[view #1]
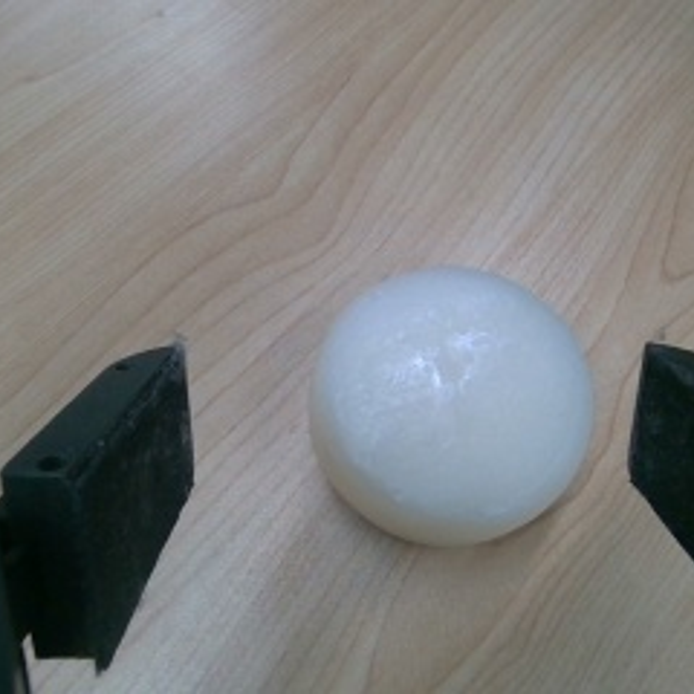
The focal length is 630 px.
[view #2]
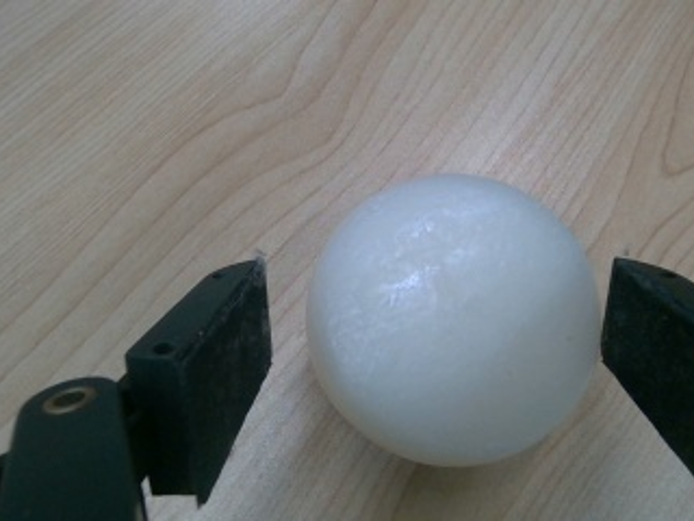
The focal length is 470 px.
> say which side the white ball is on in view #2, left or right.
right
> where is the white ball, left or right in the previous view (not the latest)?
right
